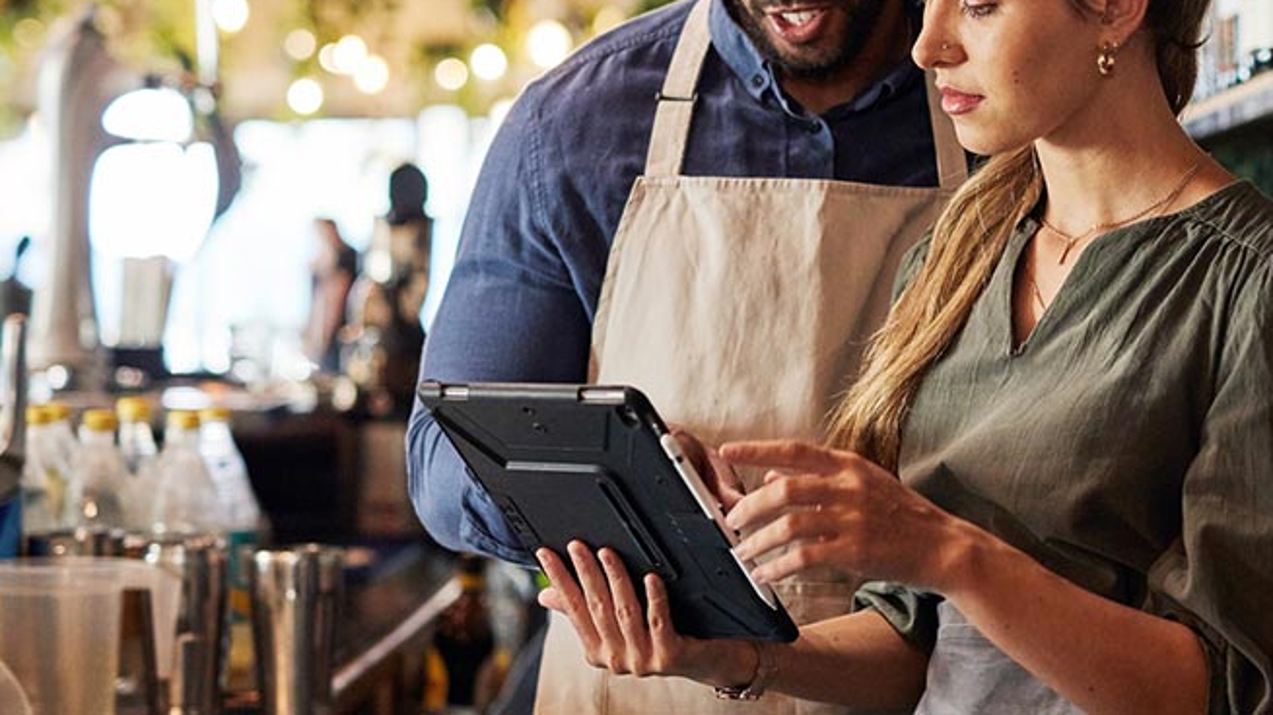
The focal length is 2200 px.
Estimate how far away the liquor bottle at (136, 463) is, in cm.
297.7
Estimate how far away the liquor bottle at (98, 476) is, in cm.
282.8
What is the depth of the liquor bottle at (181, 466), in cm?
295.5
